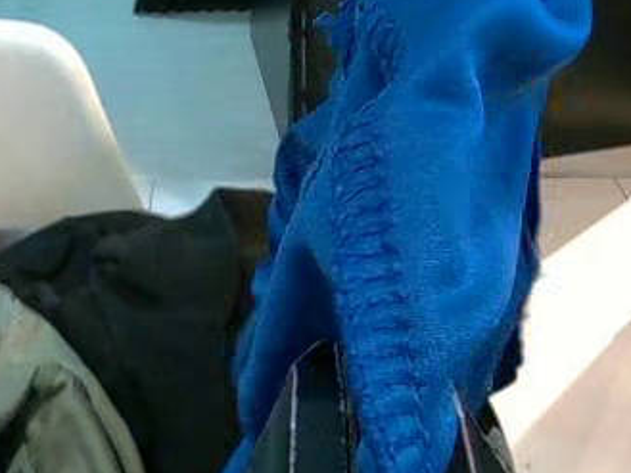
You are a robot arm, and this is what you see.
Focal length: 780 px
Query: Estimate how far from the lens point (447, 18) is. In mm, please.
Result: 104
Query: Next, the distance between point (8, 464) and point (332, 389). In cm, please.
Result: 31
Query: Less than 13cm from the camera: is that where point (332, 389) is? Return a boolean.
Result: True
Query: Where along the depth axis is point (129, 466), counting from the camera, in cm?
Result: 35
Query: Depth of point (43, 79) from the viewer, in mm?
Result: 700
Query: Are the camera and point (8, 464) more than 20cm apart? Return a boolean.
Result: True
